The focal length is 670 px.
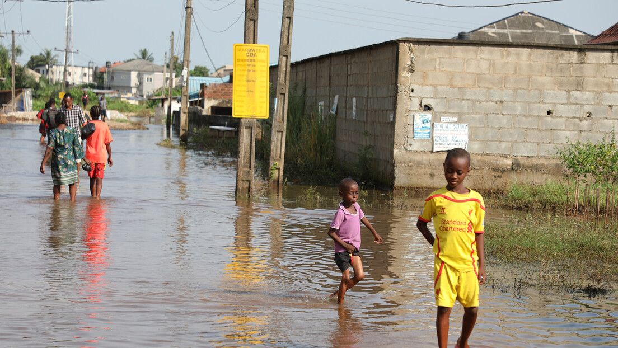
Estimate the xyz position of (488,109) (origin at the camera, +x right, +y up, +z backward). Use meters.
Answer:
(3.68, 1.32, -13.81)

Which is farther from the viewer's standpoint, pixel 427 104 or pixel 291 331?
pixel 427 104

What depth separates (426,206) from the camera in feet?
15.6

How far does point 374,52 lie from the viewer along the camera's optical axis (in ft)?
50.4

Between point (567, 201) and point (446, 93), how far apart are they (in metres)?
3.28

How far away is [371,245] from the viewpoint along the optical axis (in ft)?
29.1

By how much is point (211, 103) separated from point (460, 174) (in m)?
36.0

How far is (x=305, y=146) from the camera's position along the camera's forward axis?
1748cm

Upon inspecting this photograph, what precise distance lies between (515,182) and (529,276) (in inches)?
285

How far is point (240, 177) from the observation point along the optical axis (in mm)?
12938

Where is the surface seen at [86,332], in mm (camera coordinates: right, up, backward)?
(-1648, -1171, -4996)

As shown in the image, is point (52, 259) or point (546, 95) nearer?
point (52, 259)

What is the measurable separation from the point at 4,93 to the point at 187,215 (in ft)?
190

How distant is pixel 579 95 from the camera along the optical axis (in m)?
13.8

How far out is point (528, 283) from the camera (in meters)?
6.77

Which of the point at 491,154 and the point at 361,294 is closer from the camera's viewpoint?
the point at 361,294

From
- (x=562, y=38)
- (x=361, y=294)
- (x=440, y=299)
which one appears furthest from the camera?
(x=562, y=38)

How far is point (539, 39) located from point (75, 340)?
1201 inches

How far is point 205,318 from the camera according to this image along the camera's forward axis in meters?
5.47

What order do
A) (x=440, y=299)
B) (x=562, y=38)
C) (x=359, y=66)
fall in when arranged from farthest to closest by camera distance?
(x=562, y=38) → (x=359, y=66) → (x=440, y=299)

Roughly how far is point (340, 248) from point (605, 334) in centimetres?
227

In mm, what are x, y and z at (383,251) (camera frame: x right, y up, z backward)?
(940, -975, -8484)

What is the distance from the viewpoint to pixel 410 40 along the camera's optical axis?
13609mm
